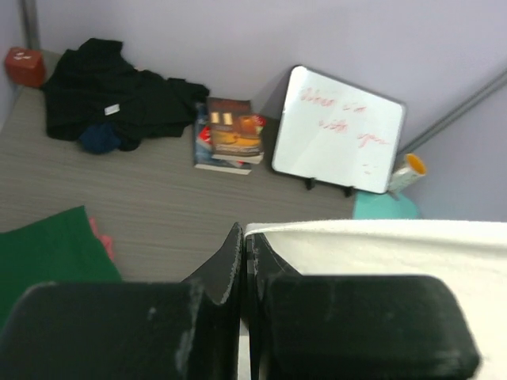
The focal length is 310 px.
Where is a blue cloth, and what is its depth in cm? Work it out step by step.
Location: (99, 140)
Opposite edges: (82, 145), (114, 132)
Size in pixels = sqrt((114 - 82)^2 + (145 - 132)^2) = 35 px
Actual size: about 6.9 cm
Depth = focal length * actual size / size in pixels = 310 * 6.9 / 35 = 61.1 cm
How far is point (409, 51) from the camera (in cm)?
82.1
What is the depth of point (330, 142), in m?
0.900
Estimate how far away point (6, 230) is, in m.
0.528
